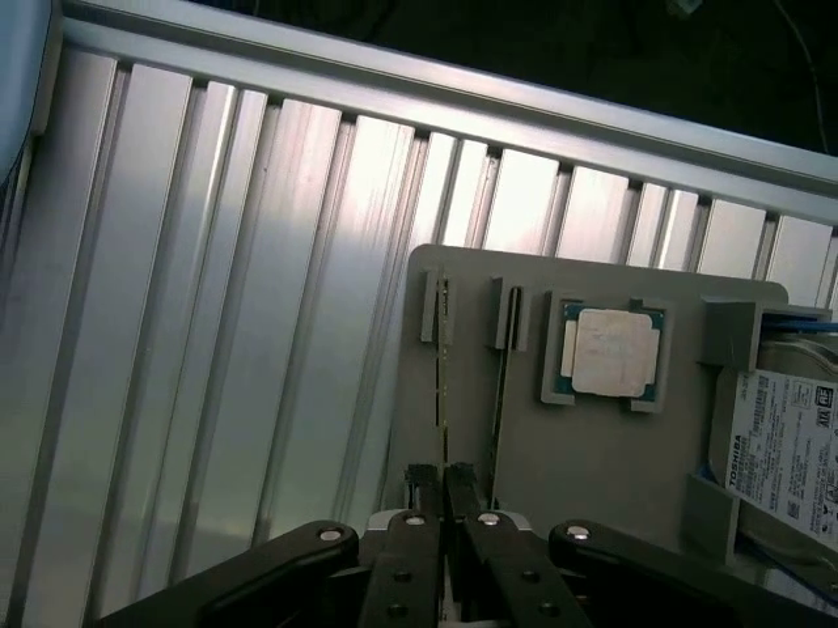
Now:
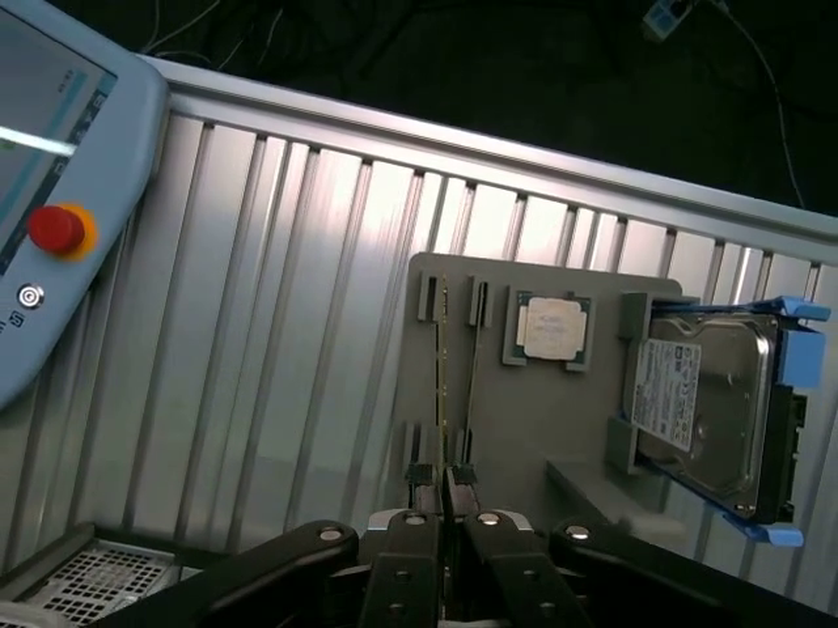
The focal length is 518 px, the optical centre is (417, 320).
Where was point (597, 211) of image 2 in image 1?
[670, 187]
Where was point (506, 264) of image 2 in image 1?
[545, 262]
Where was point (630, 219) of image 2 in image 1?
[716, 198]
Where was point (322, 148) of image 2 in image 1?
[286, 98]
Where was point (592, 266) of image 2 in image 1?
[662, 263]
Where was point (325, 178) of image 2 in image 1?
[290, 140]
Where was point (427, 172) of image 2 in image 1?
[433, 132]
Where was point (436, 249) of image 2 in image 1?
[447, 240]
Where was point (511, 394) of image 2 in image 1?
[551, 443]
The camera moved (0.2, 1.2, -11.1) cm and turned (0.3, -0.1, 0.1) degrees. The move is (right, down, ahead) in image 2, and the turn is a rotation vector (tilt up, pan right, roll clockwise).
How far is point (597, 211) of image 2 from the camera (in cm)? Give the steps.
Match in image 1: (670, 187)
Lens distortion: small
With the camera's turn undone = (670, 187) rotated by (-0.3, 0.1, -0.1) degrees = (671, 189)
Disparity in x = 671 - 597 = 74 px
Pixels from centre = 671 - 417 = 254 px
Depth = (focal length * move right - pixels from centre * move ahead) / disparity = (518 * 0.2 - 254 * (-11.1)) / 74 = (103.6 - (-2819.4)) / 74 = 2923 / 74 = 39.5 cm
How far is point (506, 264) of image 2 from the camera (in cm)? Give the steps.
Match in image 1: (545, 262)
Lens distortion: small
With the camera's turn undone = (545, 262) rotated by (-0.3, 0.1, -0.1) degrees = (546, 264)
Disparity in x = 546 - 506 = 40 px
Pixels from centre = 546 - 417 = 129 px
Depth = (focal length * move right - pixels from centre * move ahead) / disparity = (518 * 0.2 - 129 * (-11.1)) / 40 = (103.6 - (-1431.9)) / 40 = 1535.5 / 40 = 38.4 cm
